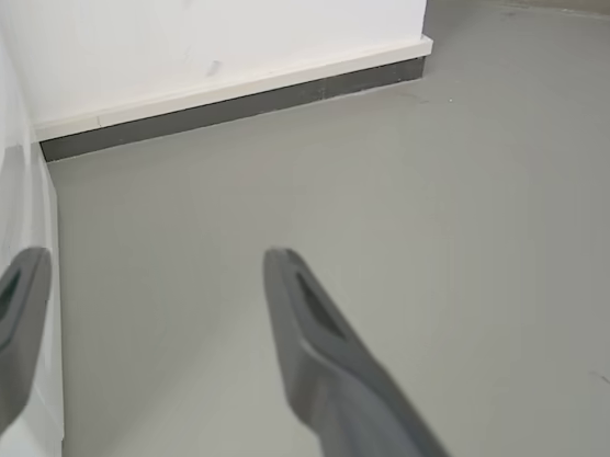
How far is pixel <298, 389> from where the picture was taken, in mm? Roughly 94 millimeters.
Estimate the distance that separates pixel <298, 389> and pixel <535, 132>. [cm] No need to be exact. It's about 93 centimeters.
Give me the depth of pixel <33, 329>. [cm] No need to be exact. Looks like 9 centimeters.
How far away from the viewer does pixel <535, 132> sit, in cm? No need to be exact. Pixel <535, 132> sits about 95 centimeters away.
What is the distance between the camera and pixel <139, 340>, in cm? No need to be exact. It's 62 centimeters away.
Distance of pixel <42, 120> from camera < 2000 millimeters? Yes.
